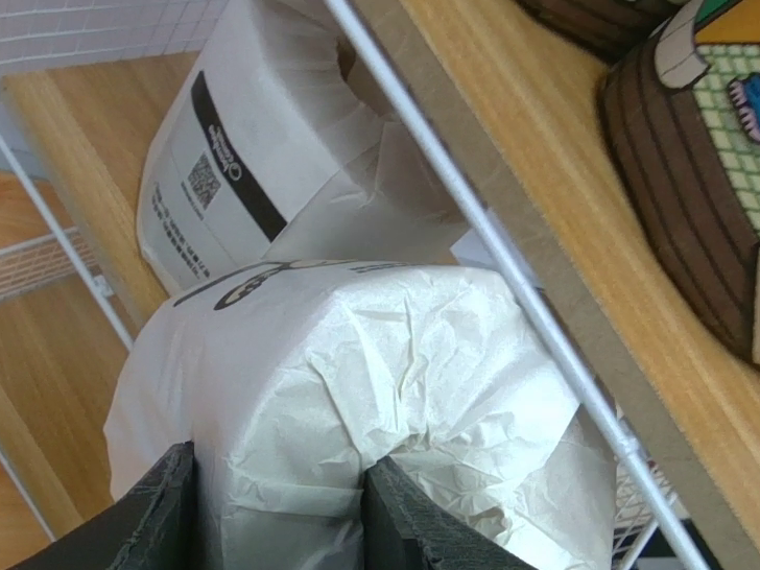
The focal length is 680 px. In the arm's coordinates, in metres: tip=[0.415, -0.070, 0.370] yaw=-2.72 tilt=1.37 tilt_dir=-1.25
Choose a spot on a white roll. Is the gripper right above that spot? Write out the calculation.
White roll: at (390, 372)
Where the gripper would land: (280, 464)
Error right in the image ≈ 0.003 m
Error up in the image ≈ 0.007 m
Image right, in the arm's axes = (cos(yaw), sin(yaw)) = (cos(-2.72), sin(-2.72)) = (-0.912, -0.409)
Image up, in the arm's axes = (-sin(yaw), cos(yaw)) = (0.409, -0.912)
Move = error right × image right + error up × image up = 0.003 × (-0.912, -0.409) + 0.007 × (0.409, -0.912) = (0.000, -0.008) m
Target = tip + move = (0.415, -0.070) + (0.000, -0.008) = (0.415, -0.078) m
Length of the move = √(0.000² + (-0.008)²) = 0.008 m
Lined up (within 0.02 m)? 0.008 < 0.02, so yes
